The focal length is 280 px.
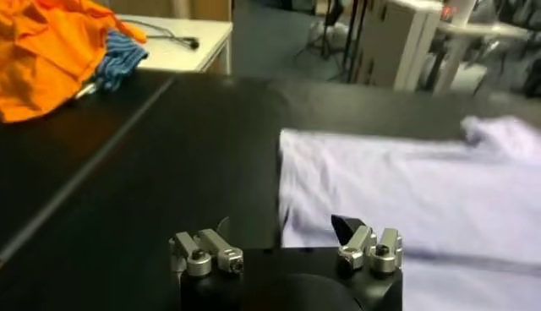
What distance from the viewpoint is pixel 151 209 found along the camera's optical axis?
0.33 m

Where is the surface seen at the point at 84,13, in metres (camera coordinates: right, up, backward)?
(-0.393, 0.299, -0.578)

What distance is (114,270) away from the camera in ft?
0.88

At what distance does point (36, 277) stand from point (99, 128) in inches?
10.51

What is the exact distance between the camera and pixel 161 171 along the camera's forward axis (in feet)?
1.26

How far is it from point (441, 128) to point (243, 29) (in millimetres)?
4376

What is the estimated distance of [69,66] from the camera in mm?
518

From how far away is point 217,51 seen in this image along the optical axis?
96.2cm

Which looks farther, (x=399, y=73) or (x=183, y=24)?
(x=399, y=73)

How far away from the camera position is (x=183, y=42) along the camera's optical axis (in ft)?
2.83

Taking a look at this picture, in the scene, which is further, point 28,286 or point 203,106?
point 203,106

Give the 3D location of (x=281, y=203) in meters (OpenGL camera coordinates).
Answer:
(0.013, -0.058, -0.346)

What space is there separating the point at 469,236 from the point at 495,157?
0.695 ft

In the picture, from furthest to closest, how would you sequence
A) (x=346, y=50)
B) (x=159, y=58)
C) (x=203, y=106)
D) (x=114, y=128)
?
(x=346, y=50) → (x=159, y=58) → (x=203, y=106) → (x=114, y=128)

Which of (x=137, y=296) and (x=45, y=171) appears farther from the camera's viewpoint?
(x=45, y=171)

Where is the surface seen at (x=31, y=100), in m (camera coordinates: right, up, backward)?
(-0.420, 0.098, -0.483)

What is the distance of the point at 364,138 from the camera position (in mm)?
476

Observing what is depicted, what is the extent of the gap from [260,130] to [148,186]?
204mm

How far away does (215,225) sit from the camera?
317mm

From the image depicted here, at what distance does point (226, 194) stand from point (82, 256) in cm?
16.3

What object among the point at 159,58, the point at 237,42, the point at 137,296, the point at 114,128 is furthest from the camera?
the point at 237,42

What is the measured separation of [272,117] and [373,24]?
1.47 metres

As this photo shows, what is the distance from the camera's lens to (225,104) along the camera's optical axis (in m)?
0.55
